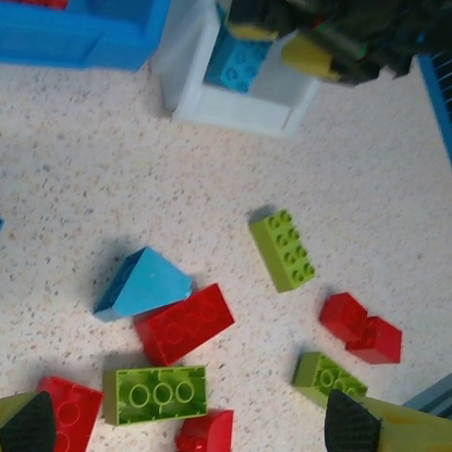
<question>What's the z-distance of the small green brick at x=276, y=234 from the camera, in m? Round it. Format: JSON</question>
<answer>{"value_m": 0.35}</answer>
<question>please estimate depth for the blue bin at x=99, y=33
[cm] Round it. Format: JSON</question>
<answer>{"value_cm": 25}</answer>
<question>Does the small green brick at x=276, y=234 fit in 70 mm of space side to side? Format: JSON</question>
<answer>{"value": true}</answer>
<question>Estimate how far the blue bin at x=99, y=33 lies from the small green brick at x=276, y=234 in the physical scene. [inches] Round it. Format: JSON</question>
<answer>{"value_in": 8}</answer>
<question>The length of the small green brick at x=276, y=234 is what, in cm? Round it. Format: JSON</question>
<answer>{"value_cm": 6}</answer>
